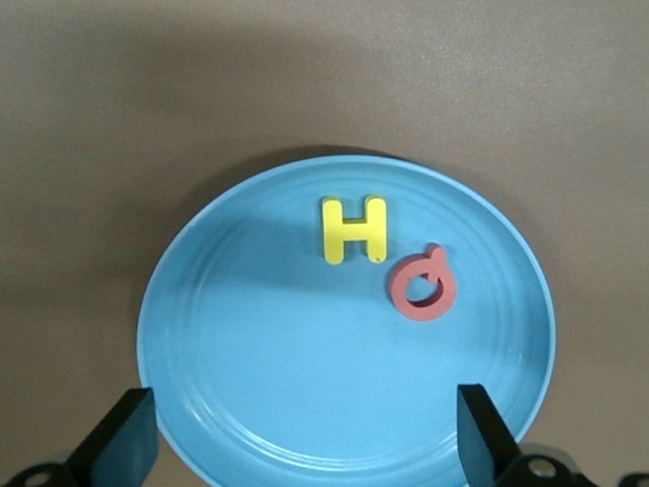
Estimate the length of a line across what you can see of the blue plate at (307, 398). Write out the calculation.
True span ≈ 19.4 cm
Edge pixels: (138, 338), (554, 338)
Span in the image = 554 - 138 = 416 px
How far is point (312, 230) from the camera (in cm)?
24.4
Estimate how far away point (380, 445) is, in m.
0.27
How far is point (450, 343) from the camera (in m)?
0.26
